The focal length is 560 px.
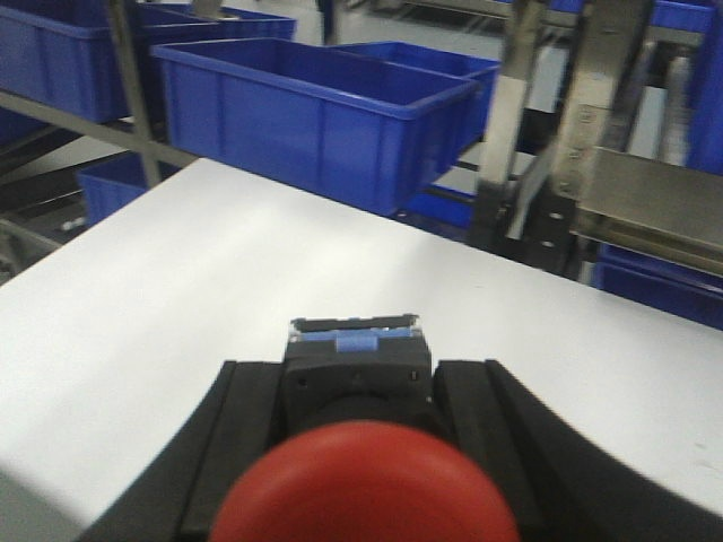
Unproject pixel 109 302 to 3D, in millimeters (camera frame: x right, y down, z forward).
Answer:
(-278, 55, 622)

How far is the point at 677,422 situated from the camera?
1.755 ft

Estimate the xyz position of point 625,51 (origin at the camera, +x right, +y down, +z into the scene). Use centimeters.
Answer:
(29.0, -22.0, 61.4)

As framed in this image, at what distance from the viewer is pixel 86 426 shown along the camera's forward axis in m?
0.501

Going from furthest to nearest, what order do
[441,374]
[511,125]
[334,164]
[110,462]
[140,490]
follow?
[334,164]
[511,125]
[110,462]
[441,374]
[140,490]

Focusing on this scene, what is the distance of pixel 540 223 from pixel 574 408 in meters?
0.316

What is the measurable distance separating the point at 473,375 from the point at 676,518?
48mm

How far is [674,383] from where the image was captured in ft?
1.865

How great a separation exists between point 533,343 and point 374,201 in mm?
349

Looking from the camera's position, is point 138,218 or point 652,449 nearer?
point 652,449

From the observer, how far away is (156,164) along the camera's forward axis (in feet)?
3.516

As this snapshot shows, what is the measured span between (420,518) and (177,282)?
61.7 centimetres

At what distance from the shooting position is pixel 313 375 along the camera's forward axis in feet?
0.354

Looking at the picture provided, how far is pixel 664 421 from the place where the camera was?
53.6cm

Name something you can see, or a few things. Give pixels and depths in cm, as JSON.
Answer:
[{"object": "red button", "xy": [359, 497], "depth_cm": 7.2}, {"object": "white table", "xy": [171, 306], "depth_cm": 61.7}]

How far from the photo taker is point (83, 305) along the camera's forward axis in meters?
0.617

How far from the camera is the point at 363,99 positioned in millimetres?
776

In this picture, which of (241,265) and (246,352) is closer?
(246,352)
